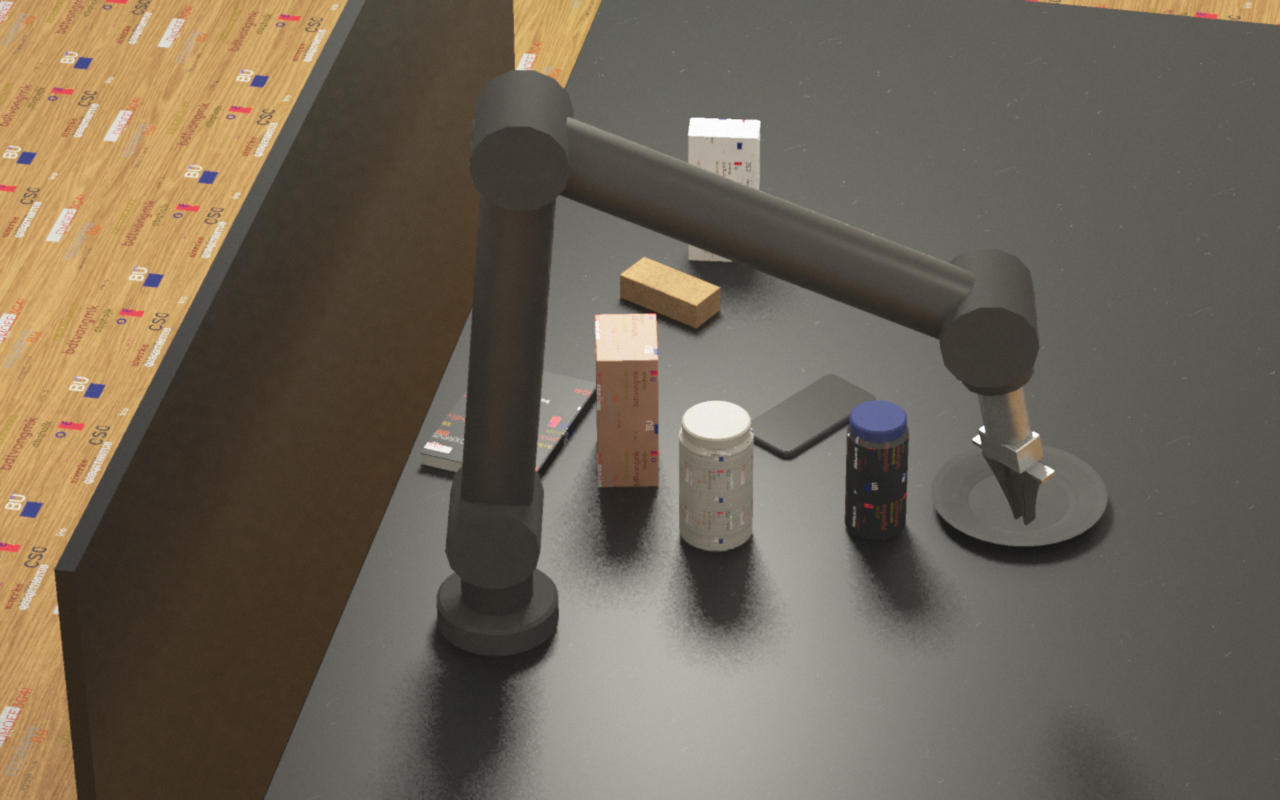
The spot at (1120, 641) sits 15 feet from the camera.
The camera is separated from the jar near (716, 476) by 16 feet.
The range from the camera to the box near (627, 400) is 16 feet.
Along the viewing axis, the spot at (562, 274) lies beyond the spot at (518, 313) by 3 feet.
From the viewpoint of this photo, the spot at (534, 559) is 15 feet away.
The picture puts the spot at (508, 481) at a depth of 15 feet.
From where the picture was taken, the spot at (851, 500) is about 16 feet away.
